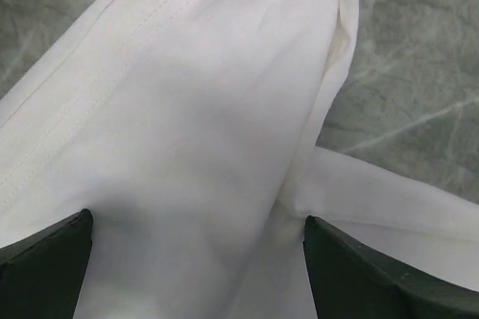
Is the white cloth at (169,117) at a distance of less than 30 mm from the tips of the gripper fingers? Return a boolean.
False
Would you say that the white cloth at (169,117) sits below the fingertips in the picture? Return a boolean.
False
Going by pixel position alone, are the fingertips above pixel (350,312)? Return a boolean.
True
